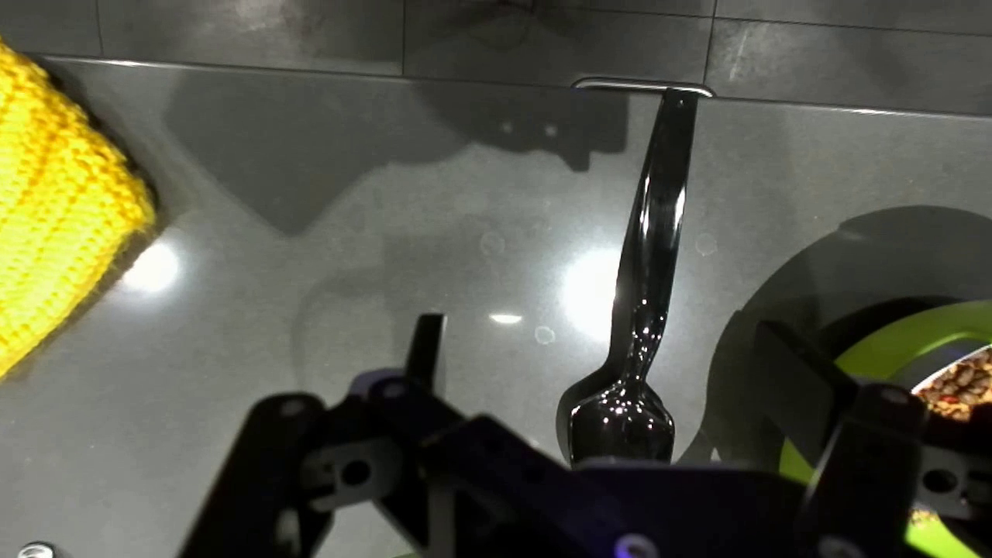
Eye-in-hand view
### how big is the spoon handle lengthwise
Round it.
About 15 cm, I think.

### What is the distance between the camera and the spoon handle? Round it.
It's about 30 cm away.

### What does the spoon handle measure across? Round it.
Around 3 cm across.

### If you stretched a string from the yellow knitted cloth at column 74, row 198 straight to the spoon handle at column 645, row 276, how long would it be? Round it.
It comes to 28 cm.

